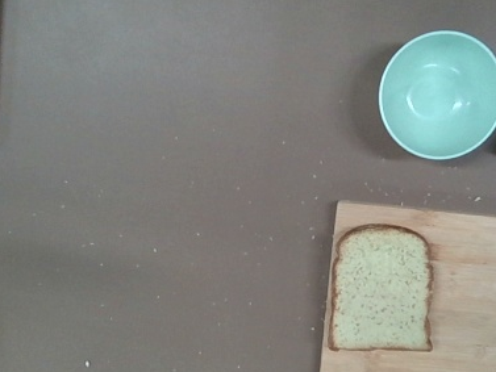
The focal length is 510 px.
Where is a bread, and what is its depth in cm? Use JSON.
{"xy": [382, 272], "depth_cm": 54.6}
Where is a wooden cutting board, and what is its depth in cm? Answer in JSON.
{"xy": [484, 299], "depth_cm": 56.2}
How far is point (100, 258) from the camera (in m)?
0.591
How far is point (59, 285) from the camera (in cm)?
60.2
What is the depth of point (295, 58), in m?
0.532
